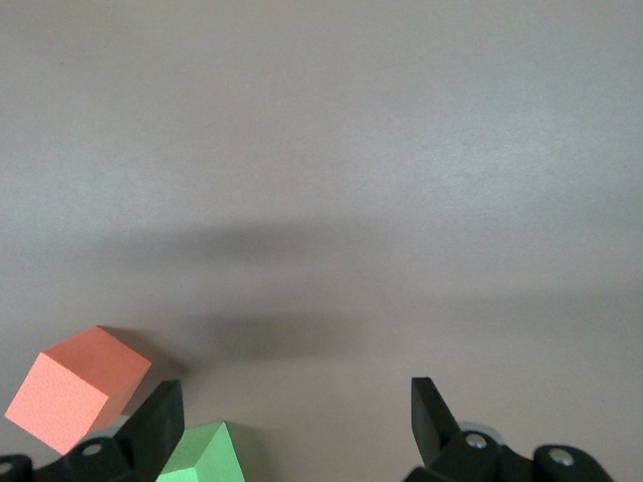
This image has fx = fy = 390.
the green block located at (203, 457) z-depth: 29 cm
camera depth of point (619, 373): 30 cm
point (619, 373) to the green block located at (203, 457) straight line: 33 cm
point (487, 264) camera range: 30 cm
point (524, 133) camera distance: 29 cm
